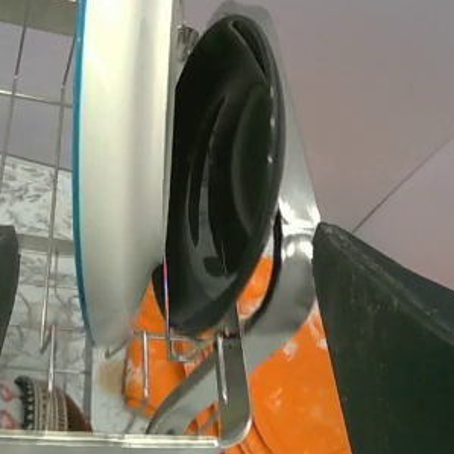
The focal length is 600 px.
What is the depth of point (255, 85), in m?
0.259
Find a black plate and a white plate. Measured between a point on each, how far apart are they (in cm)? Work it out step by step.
Black plate: at (228, 110), depth ≈ 28.7 cm
White plate: at (125, 55), depth ≈ 16.9 cm
Difference in the image plane ≈ 4.1 cm
Depth difference = 28.7 − 16.9 = 11.8 cm
Distance = √(difference in the image plane² + depth difference²) = √(4.1² + 11.8²) = 12.5 cm
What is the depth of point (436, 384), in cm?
8.0
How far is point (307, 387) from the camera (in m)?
0.595
